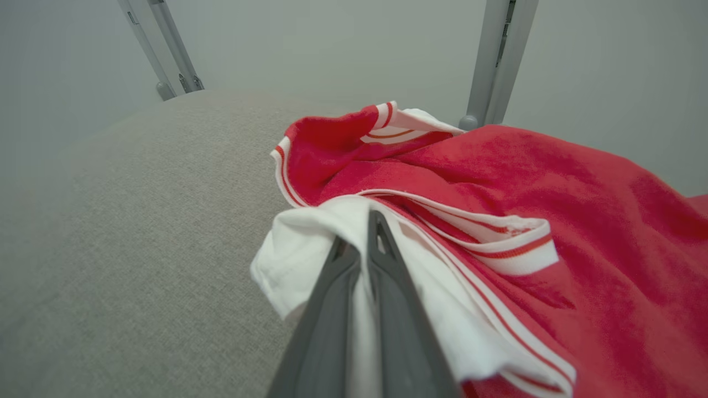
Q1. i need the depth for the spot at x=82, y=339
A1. It's 16.4 cm away.

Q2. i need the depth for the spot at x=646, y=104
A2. It's 41.3 cm away.

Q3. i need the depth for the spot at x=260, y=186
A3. It's 24.9 cm away.

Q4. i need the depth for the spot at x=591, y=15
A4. It's 38.8 cm away.

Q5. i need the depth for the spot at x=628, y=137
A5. It's 45.3 cm away.

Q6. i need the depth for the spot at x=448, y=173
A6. It's 20.9 cm away.

